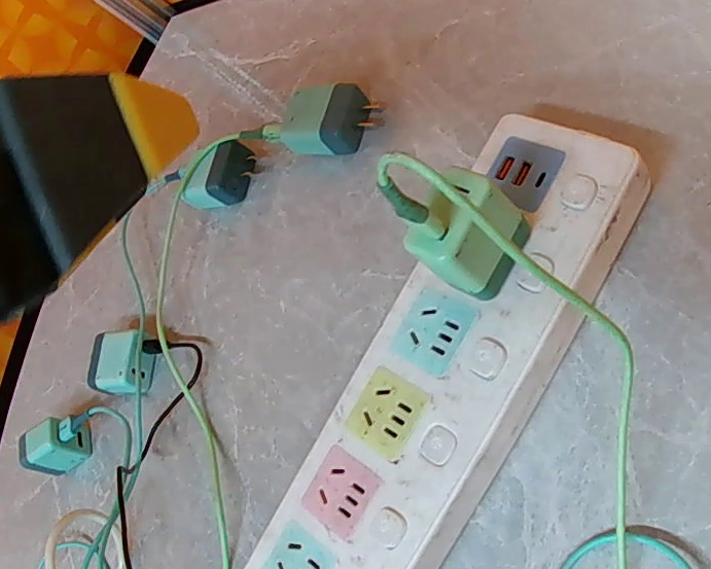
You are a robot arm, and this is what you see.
camera to the surface at (216, 27) distance pls
Answer: Somewhere near 59.5 centimeters.
If you measured from the camera, would the surface at (472, 339) or the surface at (553, 24) be closer?
Answer: It's the surface at (472, 339).
Distance from camera: which is greater, the surface at (572, 472) or the surface at (443, 85)?
Answer: The surface at (443, 85), by depth.
Determine the distance from the surface at (553, 24) to the surface at (443, 85).
Answer: Roughly 7.6 centimeters.
Tell me how far it is between the surface at (405, 447) and the surface at (472, 339).
Answer: Close to 5.5 centimeters.
Determine whether the surface at (405, 12) is positioned farther from the camera than the surface at (405, 447). Return a boolean.
Answer: True
